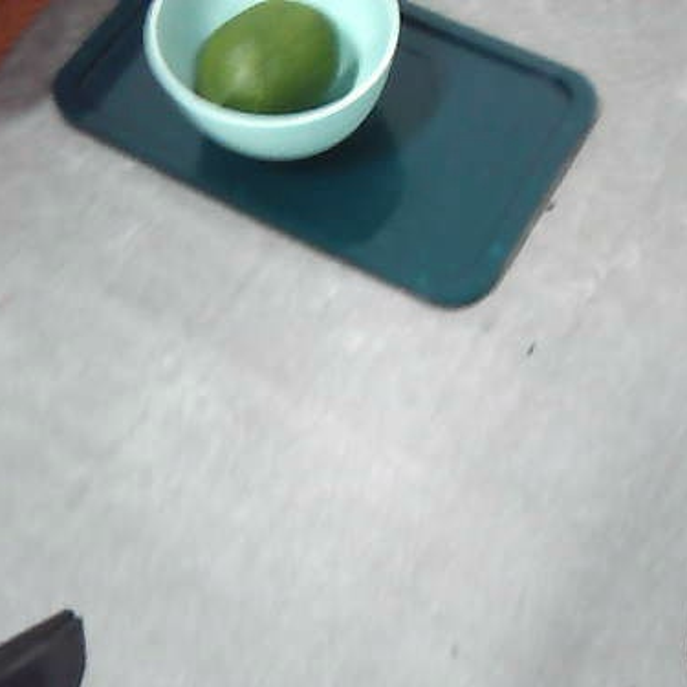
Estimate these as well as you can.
gripper tip distance to the bowl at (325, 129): 329 mm
the dark tray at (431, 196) depth along approach from the gripper tips: 344 mm
shift to point the gripper at the dark tray: right by 23 mm, up by 33 mm
